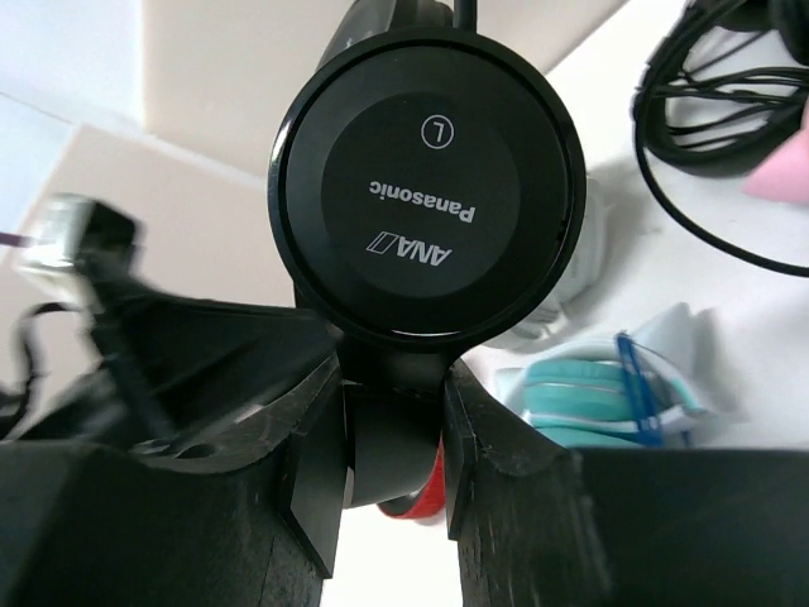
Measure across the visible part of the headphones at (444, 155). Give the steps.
Actual size ≈ 6.7 cm
Opposite edges: (294, 283), (540, 74)
Size in pixels = sqrt((540 - 294)^2 + (283 - 74)^2) = 323 px
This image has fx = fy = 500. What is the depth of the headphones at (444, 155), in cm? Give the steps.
Depth = focal length * actual size / size in pixels = 500 * 6.7 / 323 = 10.4 cm
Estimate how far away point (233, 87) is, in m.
0.741
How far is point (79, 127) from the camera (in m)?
0.805
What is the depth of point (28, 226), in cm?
73.7
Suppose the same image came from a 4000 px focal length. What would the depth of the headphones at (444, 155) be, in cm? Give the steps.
Depth = focal length * actual size / size in pixels = 4000 * 6.7 / 323 = 83.0 cm
